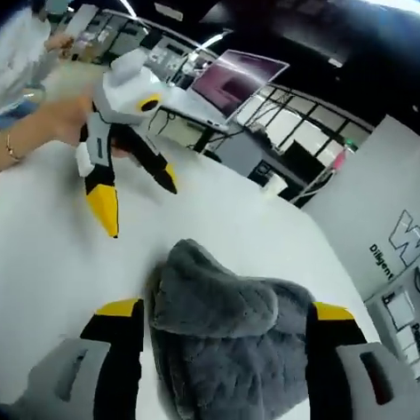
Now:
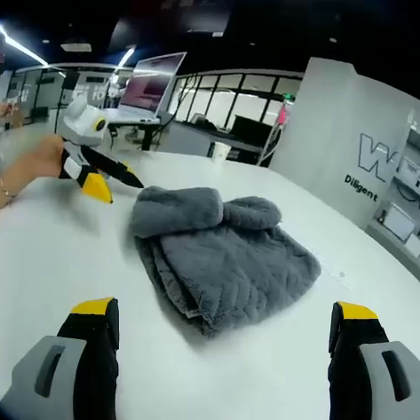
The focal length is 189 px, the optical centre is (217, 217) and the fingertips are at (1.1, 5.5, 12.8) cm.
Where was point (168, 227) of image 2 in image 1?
[199, 333]
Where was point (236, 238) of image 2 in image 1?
[267, 345]
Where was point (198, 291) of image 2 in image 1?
[206, 408]
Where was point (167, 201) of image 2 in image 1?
[211, 297]
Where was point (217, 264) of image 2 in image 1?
[243, 392]
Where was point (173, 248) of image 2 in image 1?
[196, 358]
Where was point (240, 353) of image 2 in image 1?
out of view
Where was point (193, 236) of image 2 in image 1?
[223, 344]
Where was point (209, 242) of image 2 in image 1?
[238, 354]
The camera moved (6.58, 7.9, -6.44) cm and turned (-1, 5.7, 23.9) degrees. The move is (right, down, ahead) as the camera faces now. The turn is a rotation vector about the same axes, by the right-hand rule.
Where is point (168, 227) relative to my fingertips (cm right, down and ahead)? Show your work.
In image 1: (199, 333)
Lens distortion: too large to triangulate
Depth by eye ~ 21.4 cm
Right of the camera ~ -5.8 cm
Down from the camera ~ 1.2 cm
Offset = (right, down, depth) - fingertips = (-5.8, 1.2, 21.4) - (1.1, 5.5, 12.8) = (-6.9, -4.3, 8.6) cm
Would the fingertips close on that exact spot? no
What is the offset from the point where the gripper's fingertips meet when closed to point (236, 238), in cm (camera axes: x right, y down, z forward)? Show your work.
In image 1: (267, 345)
Lens distortion: too large to triangulate
Depth by eye ~ 25.9 cm
Right of the camera = (x - centre x) * depth / focal length = (236 - 217) * 25.9 / 189 = 2.6 cm
Down from the camera = (y - centre y) * depth / focal length = (238 - 217) * 25.9 / 189 = 2.9 cm
Offset = (right, down, depth) - fingertips = (2.6, 2.9, 25.9) - (1.1, 5.5, 12.8) = (1.5, -2.6, 13.1) cm
Would the fingertips close on that exact spot? no
